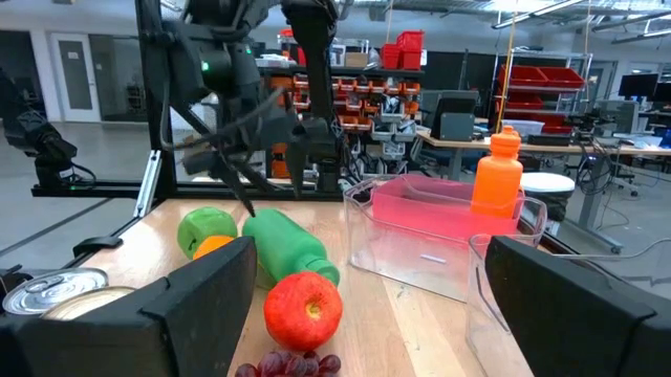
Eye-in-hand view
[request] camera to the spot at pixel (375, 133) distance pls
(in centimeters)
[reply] 252.3 centimeters
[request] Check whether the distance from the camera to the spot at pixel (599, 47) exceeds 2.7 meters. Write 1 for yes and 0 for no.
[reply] 1
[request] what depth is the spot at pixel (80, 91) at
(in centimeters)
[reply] 482.8 centimeters
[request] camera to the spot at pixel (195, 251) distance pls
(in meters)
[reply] 0.460 meters
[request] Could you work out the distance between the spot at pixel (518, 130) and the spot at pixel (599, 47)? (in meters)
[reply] 3.584 meters
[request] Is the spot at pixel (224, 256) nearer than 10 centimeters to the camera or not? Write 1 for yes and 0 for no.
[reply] 1
